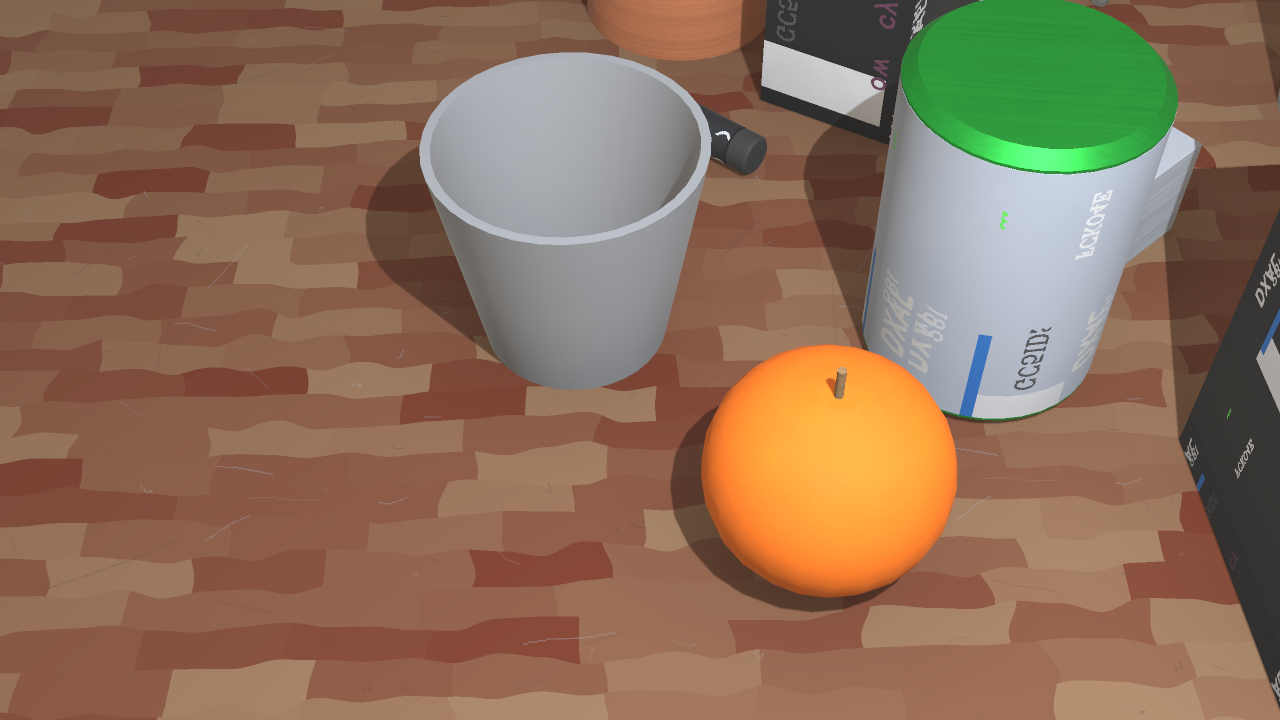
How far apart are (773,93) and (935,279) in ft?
0.524

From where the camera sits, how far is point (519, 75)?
45.3 cm

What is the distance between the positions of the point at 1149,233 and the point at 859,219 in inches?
3.85

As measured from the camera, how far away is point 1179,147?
1.575ft

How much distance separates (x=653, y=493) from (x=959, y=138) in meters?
0.139

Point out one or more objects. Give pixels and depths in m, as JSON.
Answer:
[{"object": "cup", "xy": [569, 180], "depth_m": 0.481}]

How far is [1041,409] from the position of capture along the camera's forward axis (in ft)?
1.482

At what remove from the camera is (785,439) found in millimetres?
376

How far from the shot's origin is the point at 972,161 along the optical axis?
1.250 ft

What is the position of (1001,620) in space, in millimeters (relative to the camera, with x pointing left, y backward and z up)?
(-101, -410, -73)

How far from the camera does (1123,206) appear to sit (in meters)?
0.392

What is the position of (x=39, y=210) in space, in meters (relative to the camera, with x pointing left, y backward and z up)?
(0.214, -0.523, 0.053)

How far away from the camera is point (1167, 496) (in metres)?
0.437

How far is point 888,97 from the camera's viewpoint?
0.526 meters

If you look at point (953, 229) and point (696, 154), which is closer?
point (953, 229)

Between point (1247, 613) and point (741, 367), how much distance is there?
0.165m

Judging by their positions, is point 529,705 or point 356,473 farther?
point 356,473

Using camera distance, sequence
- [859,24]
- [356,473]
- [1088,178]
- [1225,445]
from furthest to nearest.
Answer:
[859,24], [356,473], [1225,445], [1088,178]
